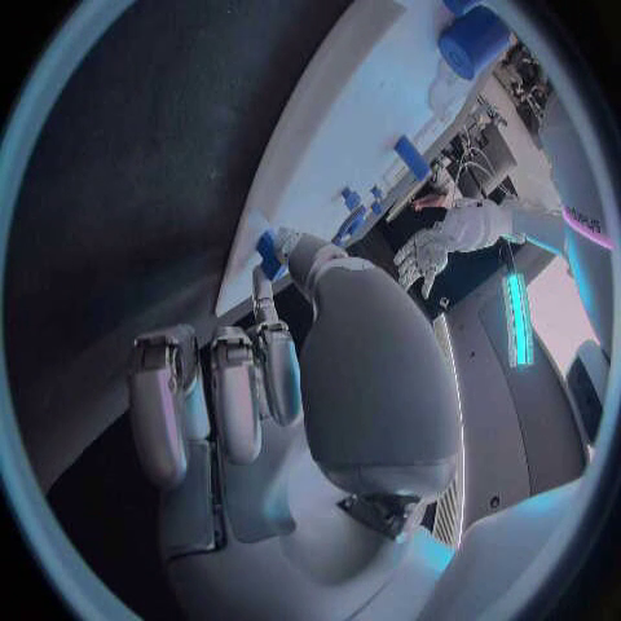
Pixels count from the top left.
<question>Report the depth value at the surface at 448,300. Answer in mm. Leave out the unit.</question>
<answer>2232</answer>
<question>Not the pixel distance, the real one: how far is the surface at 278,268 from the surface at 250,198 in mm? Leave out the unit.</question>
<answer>43</answer>
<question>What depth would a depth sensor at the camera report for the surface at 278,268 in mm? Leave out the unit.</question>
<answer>119</answer>
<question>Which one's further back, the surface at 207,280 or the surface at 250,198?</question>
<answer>surface at 207,280</answer>
